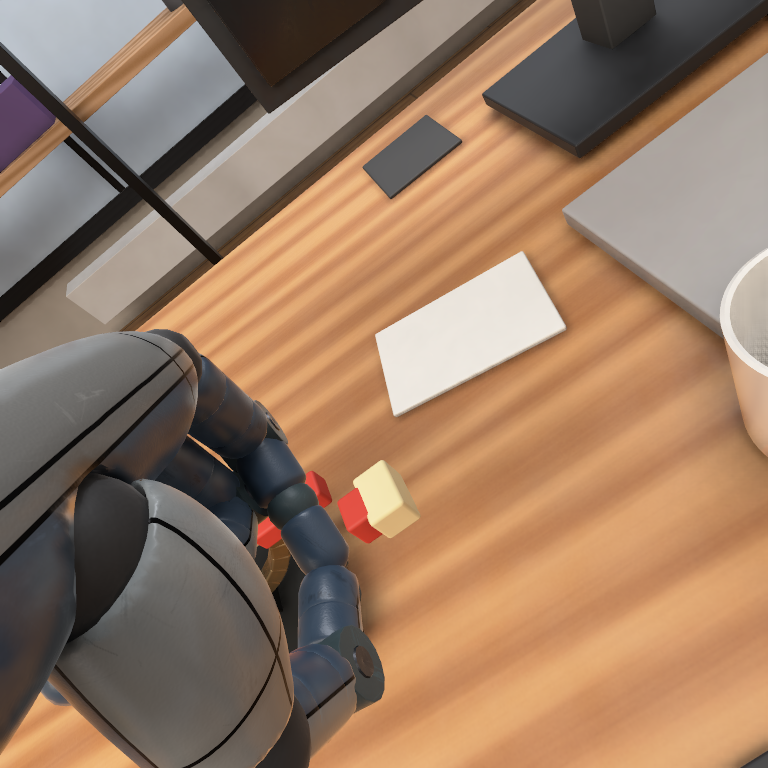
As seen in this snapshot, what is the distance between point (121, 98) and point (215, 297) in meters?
1.76

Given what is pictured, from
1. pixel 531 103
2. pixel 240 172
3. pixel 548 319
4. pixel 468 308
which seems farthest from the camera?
pixel 240 172

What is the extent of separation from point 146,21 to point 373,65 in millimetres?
775

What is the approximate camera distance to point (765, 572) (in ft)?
0.95

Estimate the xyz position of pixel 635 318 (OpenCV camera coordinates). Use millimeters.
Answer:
(176, -46, 408)

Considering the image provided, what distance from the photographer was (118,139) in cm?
215.4

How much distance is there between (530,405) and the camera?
41.5cm

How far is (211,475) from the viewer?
0.492ft

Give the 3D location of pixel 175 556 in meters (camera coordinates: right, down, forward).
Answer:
(-0.028, 0.023, 0.078)

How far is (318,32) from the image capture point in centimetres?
50.5

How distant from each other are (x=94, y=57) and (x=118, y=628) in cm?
241.2

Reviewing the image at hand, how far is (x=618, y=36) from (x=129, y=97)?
6.653 feet

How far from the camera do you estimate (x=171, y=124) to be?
2.18m

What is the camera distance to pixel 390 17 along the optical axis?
51.1 centimetres

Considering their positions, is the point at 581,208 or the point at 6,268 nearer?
the point at 581,208

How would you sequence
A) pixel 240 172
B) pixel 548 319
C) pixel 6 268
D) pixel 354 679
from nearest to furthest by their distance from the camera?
pixel 354 679 → pixel 548 319 → pixel 240 172 → pixel 6 268

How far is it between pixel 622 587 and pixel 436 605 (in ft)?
0.37

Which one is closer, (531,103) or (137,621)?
(137,621)

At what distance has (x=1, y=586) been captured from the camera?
0.06 meters

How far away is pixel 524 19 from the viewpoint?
2.363 ft

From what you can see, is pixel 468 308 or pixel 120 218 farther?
pixel 120 218

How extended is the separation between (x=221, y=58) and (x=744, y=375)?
7.564 feet

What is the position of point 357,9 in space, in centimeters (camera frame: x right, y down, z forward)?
(-2.3, -31.8, 49.7)
